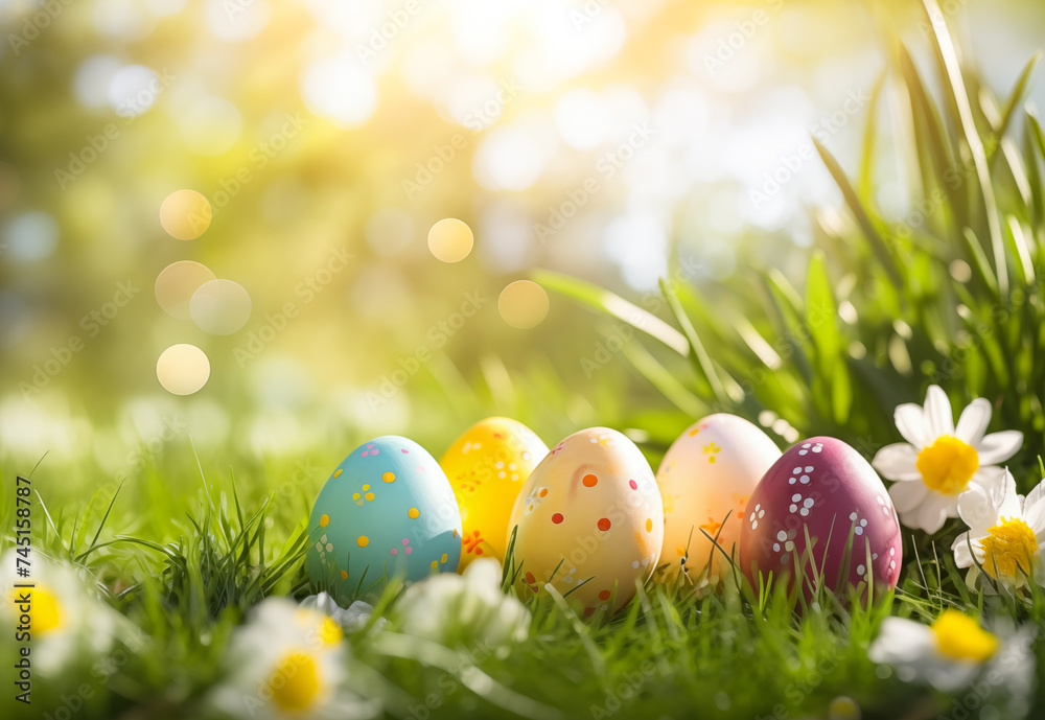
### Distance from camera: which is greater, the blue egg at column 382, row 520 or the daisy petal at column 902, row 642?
The blue egg

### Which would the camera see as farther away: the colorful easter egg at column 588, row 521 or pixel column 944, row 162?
Pixel column 944, row 162

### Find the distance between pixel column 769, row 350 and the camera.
~407mm

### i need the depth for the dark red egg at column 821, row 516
~260mm

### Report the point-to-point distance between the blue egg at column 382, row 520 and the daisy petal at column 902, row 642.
~148mm

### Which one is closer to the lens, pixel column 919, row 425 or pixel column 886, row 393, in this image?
Pixel column 919, row 425

